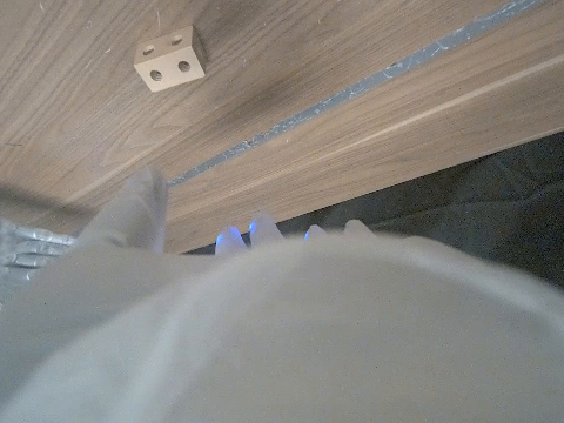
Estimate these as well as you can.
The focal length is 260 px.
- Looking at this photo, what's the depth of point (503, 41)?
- 12.2 inches from the camera.
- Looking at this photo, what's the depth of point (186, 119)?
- 13.2 inches from the camera.
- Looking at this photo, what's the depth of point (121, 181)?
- 16.8 inches from the camera.
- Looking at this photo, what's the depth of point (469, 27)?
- 11.5 inches from the camera.
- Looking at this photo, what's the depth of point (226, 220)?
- 23.5 inches from the camera.
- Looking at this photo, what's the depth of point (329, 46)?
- 11.2 inches from the camera.
